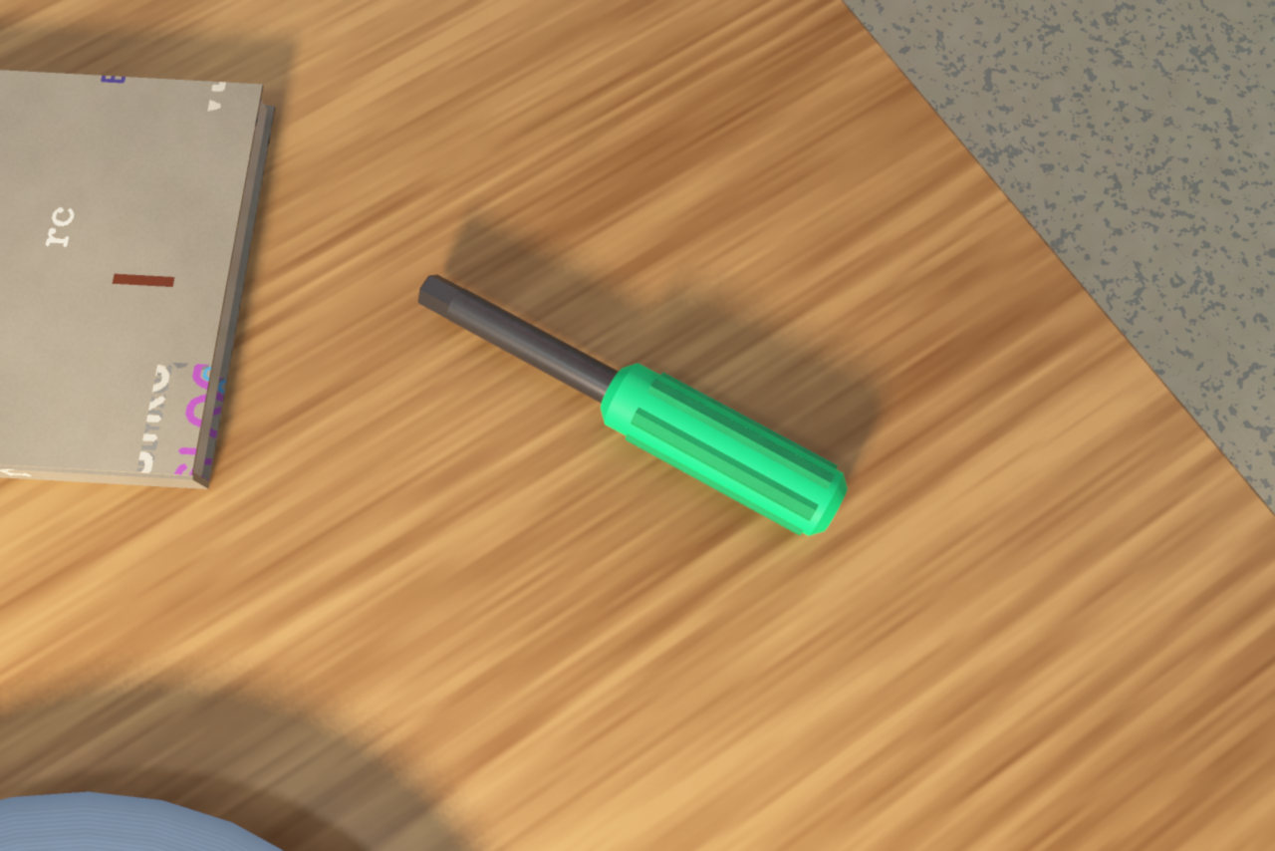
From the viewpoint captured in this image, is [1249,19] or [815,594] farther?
[1249,19]

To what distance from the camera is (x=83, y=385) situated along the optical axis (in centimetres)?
27.9

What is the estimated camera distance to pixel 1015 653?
0.896 feet

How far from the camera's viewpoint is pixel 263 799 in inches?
10.27

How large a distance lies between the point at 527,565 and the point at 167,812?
10.2cm

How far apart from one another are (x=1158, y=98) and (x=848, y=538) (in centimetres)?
102.6

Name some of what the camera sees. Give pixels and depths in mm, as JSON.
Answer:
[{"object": "screwdriver", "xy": [666, 418], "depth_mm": 270}]

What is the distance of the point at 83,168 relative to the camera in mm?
297

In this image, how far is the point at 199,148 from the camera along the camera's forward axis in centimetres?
29.9

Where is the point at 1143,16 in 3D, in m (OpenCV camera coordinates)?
(0.548, -0.443, 1.126)

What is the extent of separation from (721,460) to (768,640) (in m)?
0.049

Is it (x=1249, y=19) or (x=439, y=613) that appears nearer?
(x=439, y=613)

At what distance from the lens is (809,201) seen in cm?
31.0

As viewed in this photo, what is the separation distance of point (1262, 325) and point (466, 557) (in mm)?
1008

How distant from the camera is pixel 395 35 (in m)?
0.325

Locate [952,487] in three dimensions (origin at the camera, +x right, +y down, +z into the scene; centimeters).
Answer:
(8.7, 1.7, 28.6)

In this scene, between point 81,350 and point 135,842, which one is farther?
point 81,350

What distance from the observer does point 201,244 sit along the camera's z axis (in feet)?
0.953
